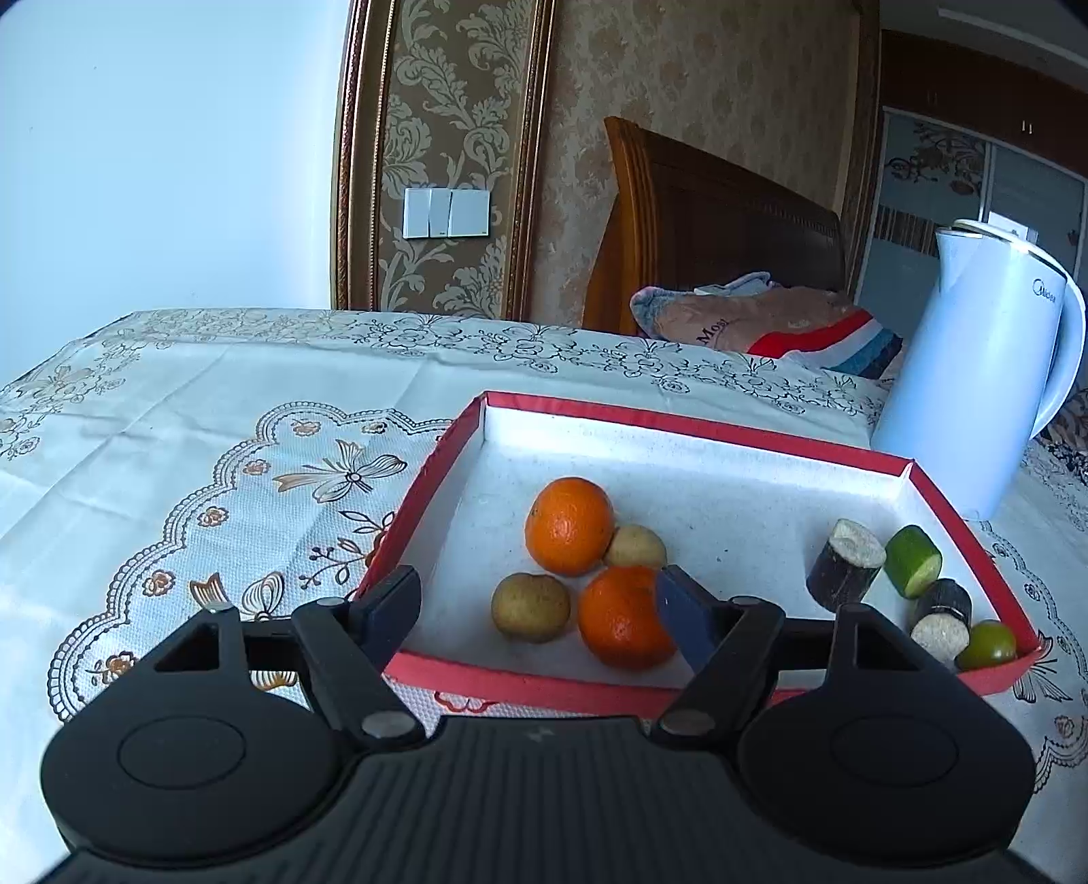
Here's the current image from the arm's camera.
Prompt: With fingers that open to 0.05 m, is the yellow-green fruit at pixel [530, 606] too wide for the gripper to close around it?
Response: Nope

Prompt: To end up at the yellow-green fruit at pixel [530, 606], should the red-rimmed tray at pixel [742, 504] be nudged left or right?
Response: Left

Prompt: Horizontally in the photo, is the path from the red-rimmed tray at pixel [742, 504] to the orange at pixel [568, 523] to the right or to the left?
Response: Left

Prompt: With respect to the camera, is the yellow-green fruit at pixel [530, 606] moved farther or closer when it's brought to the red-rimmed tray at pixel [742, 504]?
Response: Farther

